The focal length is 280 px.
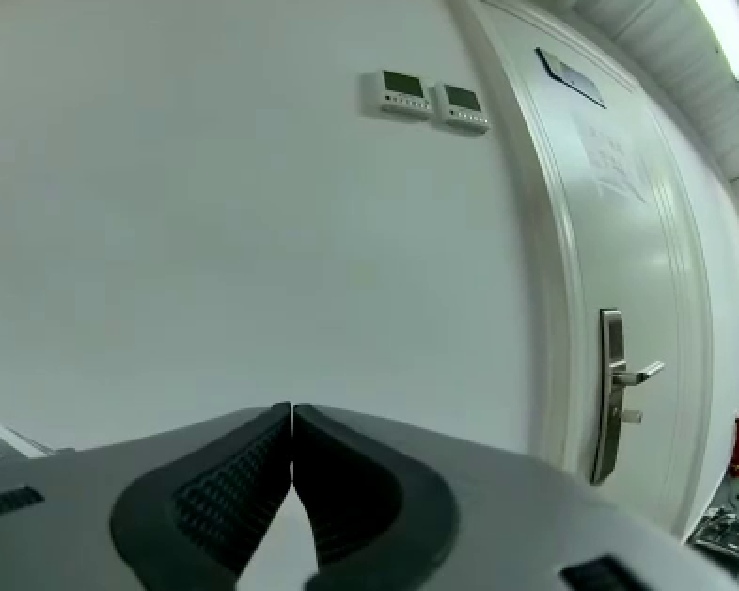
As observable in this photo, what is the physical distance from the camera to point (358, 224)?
342 mm

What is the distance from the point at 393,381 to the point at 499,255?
0.240m

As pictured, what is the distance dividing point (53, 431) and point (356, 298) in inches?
15.20

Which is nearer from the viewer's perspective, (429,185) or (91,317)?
(91,317)

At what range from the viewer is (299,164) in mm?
325

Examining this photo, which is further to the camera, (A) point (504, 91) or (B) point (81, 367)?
(A) point (504, 91)

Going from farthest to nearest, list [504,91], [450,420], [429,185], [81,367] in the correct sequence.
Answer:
[504,91]
[429,185]
[450,420]
[81,367]

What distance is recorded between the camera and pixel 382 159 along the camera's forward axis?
1.216ft

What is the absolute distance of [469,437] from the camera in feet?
1.198

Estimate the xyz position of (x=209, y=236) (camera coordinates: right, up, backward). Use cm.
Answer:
(-17.4, 6.4, -27.3)

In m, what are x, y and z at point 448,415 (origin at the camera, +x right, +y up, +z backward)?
(0.102, -0.148, -0.357)

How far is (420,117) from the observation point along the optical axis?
41.0 cm

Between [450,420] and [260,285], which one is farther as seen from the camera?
[450,420]

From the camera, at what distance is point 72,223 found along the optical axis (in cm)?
20.8

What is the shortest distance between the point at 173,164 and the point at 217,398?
11.00 inches

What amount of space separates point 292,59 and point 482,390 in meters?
0.555

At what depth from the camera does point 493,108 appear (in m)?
0.484

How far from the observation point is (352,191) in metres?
0.346

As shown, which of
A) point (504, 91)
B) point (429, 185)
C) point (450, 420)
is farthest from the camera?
point (504, 91)

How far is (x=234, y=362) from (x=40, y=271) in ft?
0.864

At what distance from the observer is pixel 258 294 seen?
288 mm

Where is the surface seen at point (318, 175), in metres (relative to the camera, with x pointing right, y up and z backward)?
(-0.059, 0.149, -0.332)

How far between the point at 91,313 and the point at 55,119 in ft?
1.018
